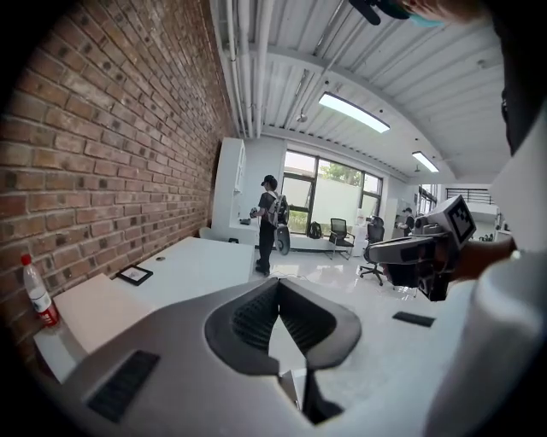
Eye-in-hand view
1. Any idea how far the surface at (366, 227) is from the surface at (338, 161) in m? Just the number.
2.08
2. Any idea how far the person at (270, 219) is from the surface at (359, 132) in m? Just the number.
2.75
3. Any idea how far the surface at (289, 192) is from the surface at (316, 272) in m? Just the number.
2.08
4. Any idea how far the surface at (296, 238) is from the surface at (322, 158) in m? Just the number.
2.39
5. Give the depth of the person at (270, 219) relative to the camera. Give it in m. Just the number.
1.92
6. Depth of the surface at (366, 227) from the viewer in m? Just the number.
3.29
